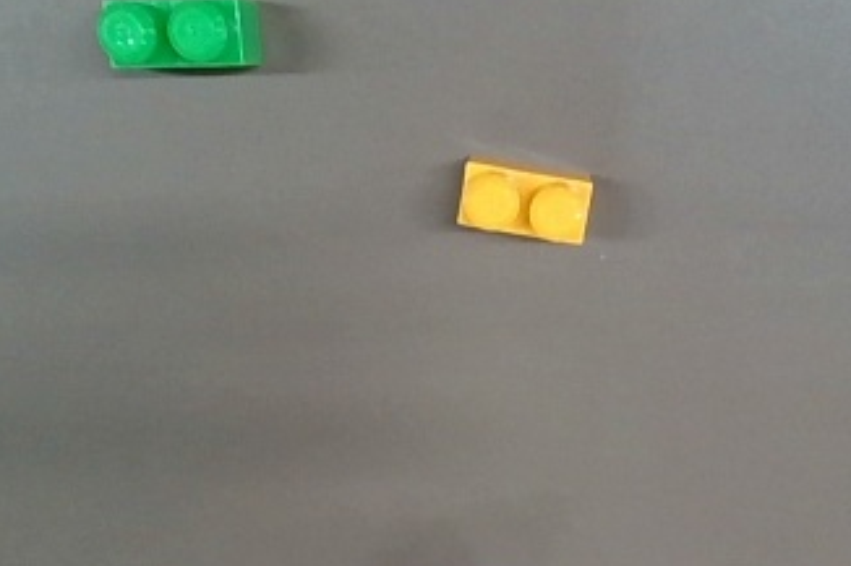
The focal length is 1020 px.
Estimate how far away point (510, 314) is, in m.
0.55
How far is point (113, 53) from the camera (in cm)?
45.6
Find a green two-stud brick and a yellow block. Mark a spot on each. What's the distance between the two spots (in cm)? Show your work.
Green two-stud brick: pixel (212, 29), depth ≈ 45.2 cm
Yellow block: pixel (502, 199), depth ≈ 48.4 cm
Difference in the image plane ≈ 14.7 cm
Depth difference = 48.4 - 45.2 = 3.2 cm
Straight-line distance = sqrt(difference in the image plane^2 + depth difference^2) = sqrt(14.7^2 + 3.2^2) = 15.0 cm
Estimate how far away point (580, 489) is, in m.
0.58
